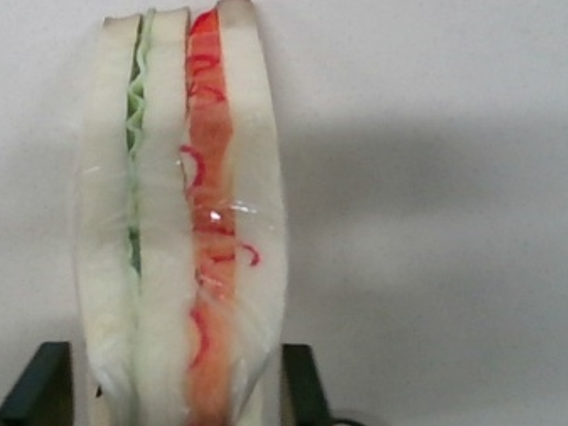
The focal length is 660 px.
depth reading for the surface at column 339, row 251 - 22.4 centimeters
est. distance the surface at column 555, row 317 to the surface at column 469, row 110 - 8.0 centimeters
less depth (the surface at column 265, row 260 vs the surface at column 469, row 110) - the surface at column 265, row 260
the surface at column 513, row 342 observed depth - 23.9 centimeters
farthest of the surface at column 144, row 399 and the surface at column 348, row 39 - the surface at column 348, row 39
